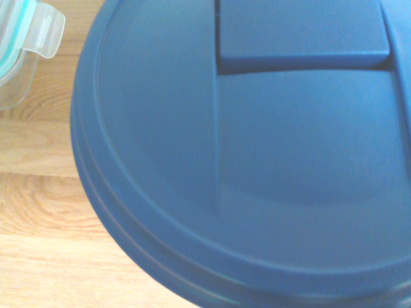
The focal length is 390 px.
1. Find out if the point at column 6, row 11 is farther than 50 cm from the camera
Reply YES or NO.
NO
2. Could you estimate how far the point at column 30, row 141 is from the camera? Use cm. Roughly is fine.
35 cm
3. Is the point at column 9, row 118 less than 60 cm away from where the picture was taken? Reply YES or NO.
YES
4. Range to the point at column 30, row 233? Use cm. Roughly is fine.
31 cm
